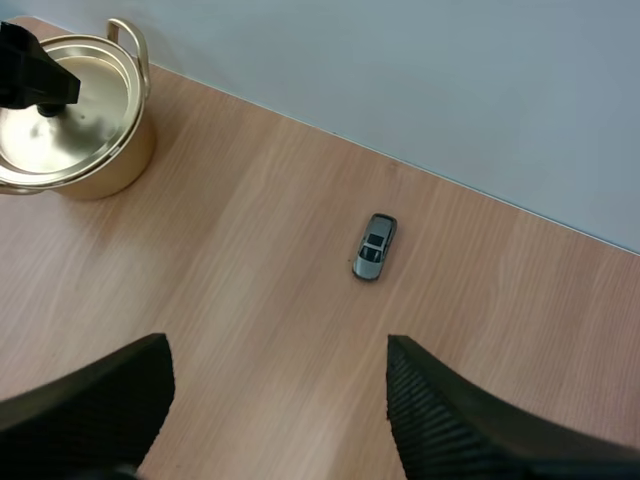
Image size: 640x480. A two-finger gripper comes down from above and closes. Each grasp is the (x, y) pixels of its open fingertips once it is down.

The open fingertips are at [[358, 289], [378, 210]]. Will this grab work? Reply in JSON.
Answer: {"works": true}

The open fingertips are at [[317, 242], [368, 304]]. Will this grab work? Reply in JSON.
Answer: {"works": false, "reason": "slips"}

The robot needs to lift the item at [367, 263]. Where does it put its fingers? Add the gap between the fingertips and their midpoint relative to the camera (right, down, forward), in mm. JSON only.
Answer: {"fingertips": [[350, 240], [398, 257]], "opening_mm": 48, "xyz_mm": [50, 5, 371]}

